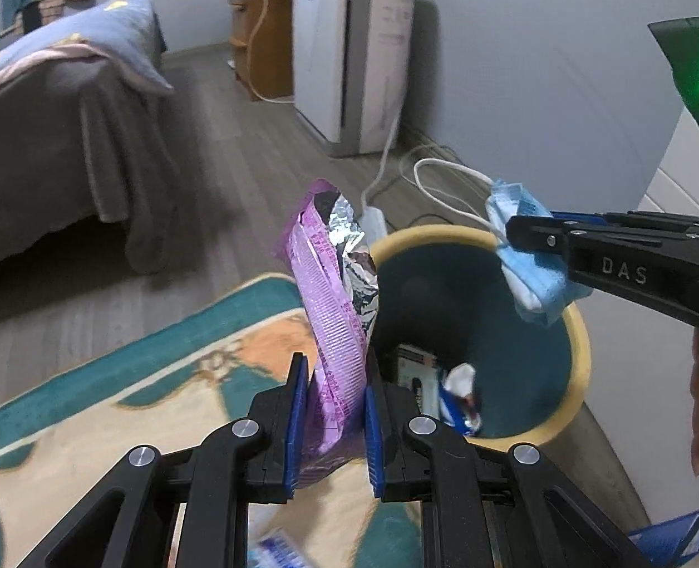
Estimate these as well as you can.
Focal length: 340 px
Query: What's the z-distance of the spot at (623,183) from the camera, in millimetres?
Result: 475 millimetres
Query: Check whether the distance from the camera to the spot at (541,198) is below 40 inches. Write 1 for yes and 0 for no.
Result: 1
